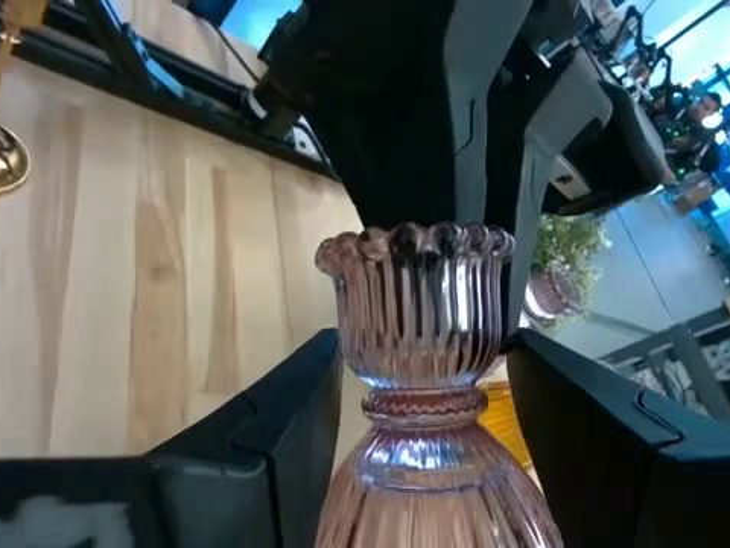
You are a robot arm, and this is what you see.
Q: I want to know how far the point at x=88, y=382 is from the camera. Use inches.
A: About 13.1 inches.
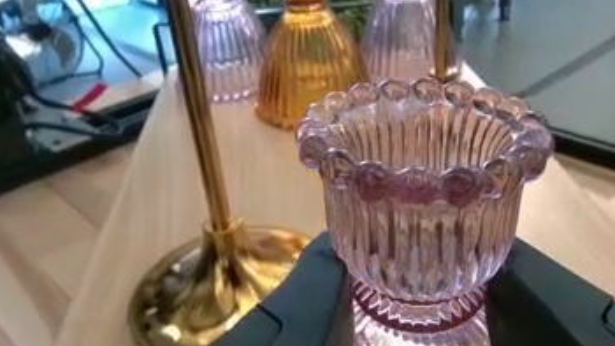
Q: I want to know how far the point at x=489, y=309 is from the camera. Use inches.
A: About 3.6 inches.
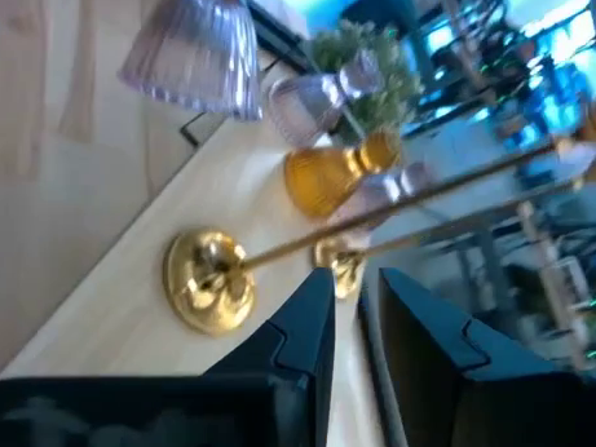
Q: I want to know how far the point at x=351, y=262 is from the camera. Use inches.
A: About 14.4 inches.
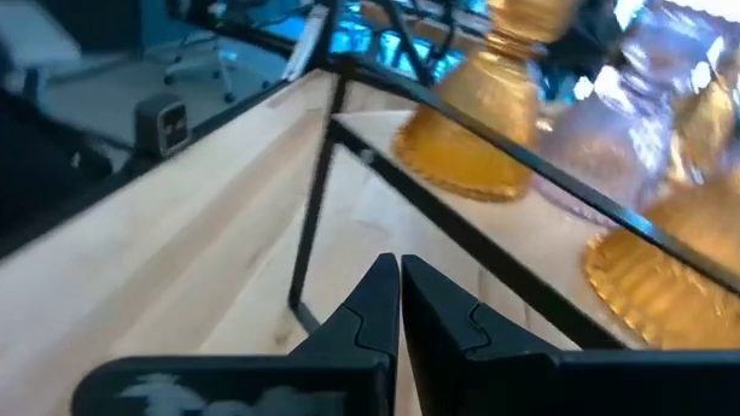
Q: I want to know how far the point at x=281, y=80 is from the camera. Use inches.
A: About 25.1 inches.
